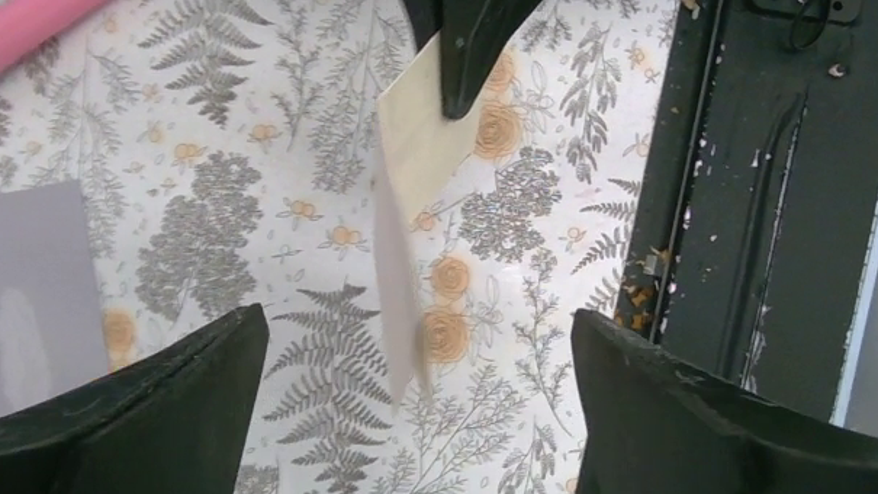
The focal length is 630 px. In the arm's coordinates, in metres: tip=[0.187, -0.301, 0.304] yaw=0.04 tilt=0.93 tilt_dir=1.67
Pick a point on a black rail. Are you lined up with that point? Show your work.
Black rail: at (749, 180)
Going straight down, the gripper lands at: (456, 294)
Offset right in the picture ≈ 0.197 m
Offset up in the picture ≈ 0.076 m
Picture right, in the arm's axes = (cos(yaw), sin(yaw)) = (cos(0.04), sin(0.04)) = (0.999, 0.040)
Picture up, in the arm's axes = (-sin(yaw), cos(yaw)) = (-0.040, 0.999)
Move = offset right × picture right + offset up × picture up = 0.197 × (0.999, 0.040) + 0.076 × (-0.040, 0.999) = (0.194, 0.084) m
Goal = tip + move = (0.187, -0.301) + (0.194, 0.084) = (0.381, -0.217) m
Length of the move = √(0.194² + 0.084²) = 0.211 m
Lined up (within 0.02 m)? 0.211 ≥ 0.02, so no
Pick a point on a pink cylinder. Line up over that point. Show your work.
Pink cylinder: at (23, 21)
Going straight down, the gripper lands at: (456, 294)
Offset right in the picture ≈ -0.301 m
Offset up in the picture ≈ 0.191 m
Picture right, in the arm's axes = (cos(yaw), sin(yaw)) = (cos(0.04), sin(0.04)) = (0.999, 0.040)
Picture up, in the arm's axes = (-sin(yaw), cos(yaw)) = (-0.040, 0.999)
Move = offset right × picture right + offset up × picture up = -0.301 × (0.999, 0.040) + 0.191 × (-0.040, 0.999) = (-0.308, 0.179) m
Goal = tip + move = (0.187, -0.301) + (-0.308, 0.179) = (-0.121, -0.122) m
Length of the move = √((-0.308)² + 0.179²) = 0.356 m
Lined up already (within 0.02 m)? 0.356 ≥ 0.02, so no
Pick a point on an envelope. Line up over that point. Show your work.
Envelope: at (2, 282)
Going straight down, the gripper lands at: (456, 294)
Offset right in the picture ≈ -0.342 m
Offset up in the picture ≈ 0.008 m
Picture right, in the arm's axes = (cos(yaw), sin(yaw)) = (cos(0.04), sin(0.04)) = (0.999, 0.040)
Picture up, in the arm's axes = (-sin(yaw), cos(yaw)) = (-0.040, 0.999)
Move = offset right × picture right + offset up × picture up = -0.342 × (0.999, 0.040) + 0.008 × (-0.040, 0.999) = (-0.342, -0.006) m
Goal = tip + move = (0.187, -0.301) + (-0.342, -0.006) = (-0.155, -0.307) m
Length of the move = √((-0.342)² + (-0.006)²) = 0.342 m
Lined up already (within 0.02 m)? 0.342 ≥ 0.02, so no
